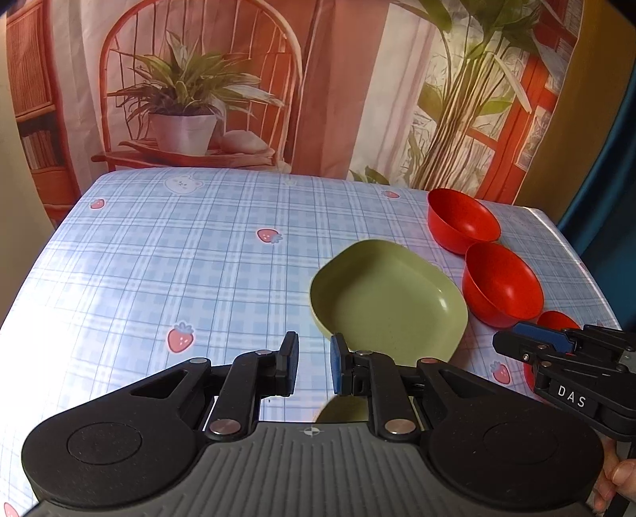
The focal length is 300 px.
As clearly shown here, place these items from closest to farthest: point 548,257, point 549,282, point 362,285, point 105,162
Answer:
point 362,285, point 549,282, point 548,257, point 105,162

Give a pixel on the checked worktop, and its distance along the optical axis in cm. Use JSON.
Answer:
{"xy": [158, 278], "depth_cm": 28.9}

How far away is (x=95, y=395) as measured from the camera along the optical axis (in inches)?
7.57

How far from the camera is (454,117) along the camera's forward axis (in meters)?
0.47

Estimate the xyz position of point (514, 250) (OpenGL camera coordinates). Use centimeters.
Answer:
(34.5, 3.0, -42.2)

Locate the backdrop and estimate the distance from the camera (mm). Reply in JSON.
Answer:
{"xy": [318, 80], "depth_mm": 440}

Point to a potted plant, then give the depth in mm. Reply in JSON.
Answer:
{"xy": [186, 103], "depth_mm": 455}

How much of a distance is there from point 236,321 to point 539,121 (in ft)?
2.21

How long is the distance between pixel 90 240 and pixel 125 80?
34.6 centimetres

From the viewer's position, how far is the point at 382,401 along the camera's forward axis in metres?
0.07

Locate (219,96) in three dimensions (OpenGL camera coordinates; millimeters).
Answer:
(-166, 307, -452)

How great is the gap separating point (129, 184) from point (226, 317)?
1.001 ft

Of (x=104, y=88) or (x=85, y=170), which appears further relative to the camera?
(x=85, y=170)

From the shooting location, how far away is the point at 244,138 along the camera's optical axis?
1.715 feet

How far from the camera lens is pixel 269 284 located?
12.13 inches

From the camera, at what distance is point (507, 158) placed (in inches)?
19.79

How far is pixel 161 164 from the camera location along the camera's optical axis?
547 millimetres

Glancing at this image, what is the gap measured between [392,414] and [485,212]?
43.0 cm

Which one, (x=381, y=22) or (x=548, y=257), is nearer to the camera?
(x=381, y=22)

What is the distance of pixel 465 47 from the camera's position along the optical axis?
361 mm
